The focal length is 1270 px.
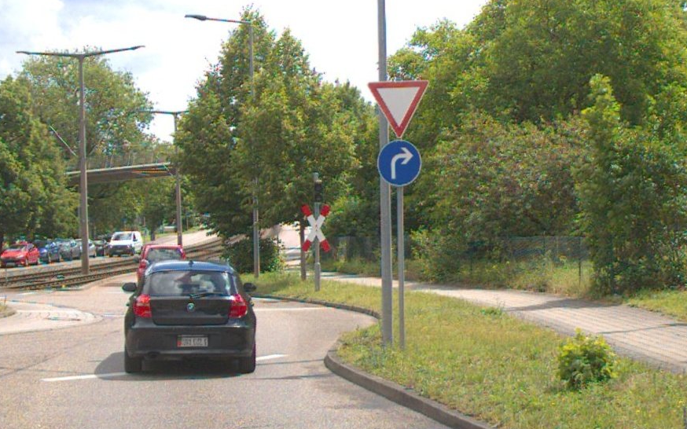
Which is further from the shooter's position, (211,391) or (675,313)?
(675,313)

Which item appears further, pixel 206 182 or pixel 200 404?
pixel 206 182

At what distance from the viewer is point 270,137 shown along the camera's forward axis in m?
38.3

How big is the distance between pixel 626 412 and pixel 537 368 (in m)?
3.33

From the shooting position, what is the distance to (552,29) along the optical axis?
42580 mm

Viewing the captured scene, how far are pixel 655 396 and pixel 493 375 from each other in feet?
9.34

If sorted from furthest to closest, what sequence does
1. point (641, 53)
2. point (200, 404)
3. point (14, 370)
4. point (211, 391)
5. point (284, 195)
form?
point (641, 53) > point (284, 195) > point (14, 370) > point (211, 391) > point (200, 404)

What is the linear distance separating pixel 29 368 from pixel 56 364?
647mm

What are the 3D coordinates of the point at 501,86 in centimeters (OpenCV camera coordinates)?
(555, -430, 4459)

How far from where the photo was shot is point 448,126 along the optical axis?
145 feet

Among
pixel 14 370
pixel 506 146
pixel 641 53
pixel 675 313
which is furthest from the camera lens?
pixel 641 53

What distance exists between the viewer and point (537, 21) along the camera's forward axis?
4217cm

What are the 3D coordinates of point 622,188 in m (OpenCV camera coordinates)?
(5.76, -0.52, 26.21)

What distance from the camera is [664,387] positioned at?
38.5 ft

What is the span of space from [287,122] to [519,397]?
2697 cm

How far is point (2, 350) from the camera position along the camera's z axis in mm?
20207

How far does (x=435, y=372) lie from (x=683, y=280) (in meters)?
13.6

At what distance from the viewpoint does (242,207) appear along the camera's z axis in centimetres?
4729

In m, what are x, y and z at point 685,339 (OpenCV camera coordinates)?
(4.83, 1.67, 17.84)

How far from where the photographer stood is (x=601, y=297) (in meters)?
26.8

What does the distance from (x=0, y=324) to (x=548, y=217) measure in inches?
620

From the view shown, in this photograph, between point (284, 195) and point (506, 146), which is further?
point (284, 195)

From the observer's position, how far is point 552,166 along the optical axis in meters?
34.4
